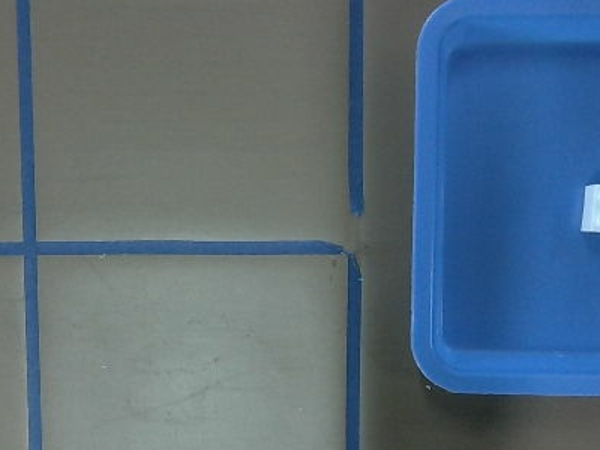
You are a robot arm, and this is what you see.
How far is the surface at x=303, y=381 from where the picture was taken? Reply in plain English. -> In camera coordinates, the surface at x=303, y=381 has a depth of 50.9 cm.
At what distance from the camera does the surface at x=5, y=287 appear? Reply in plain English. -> The camera depth at the surface at x=5, y=287 is 51.8 cm.
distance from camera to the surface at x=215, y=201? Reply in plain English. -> The estimated depth of the surface at x=215, y=201 from the camera is 51.1 cm.
